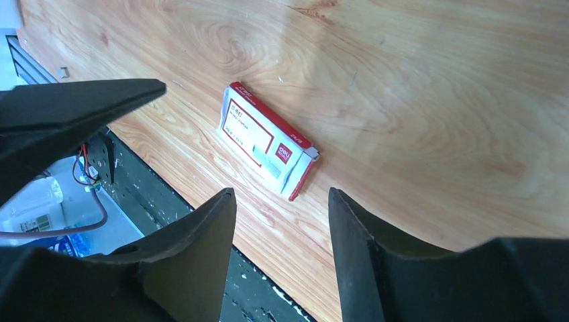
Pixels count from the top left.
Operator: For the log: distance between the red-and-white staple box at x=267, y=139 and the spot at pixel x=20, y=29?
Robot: Just about 570 mm.
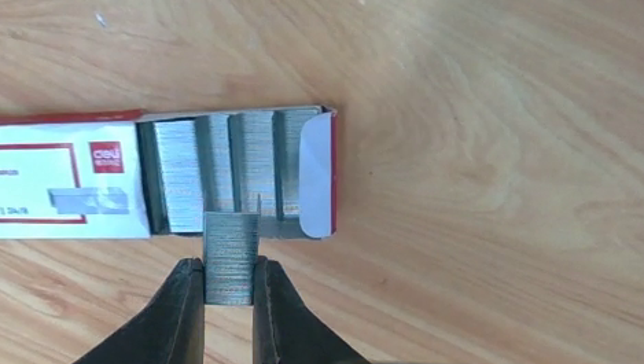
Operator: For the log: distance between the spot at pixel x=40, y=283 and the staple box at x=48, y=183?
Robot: Just about 49 mm.
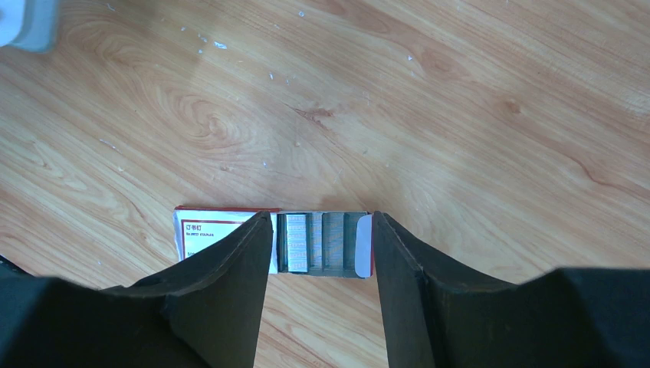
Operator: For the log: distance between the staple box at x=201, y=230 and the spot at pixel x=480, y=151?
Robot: Just about 175 mm.
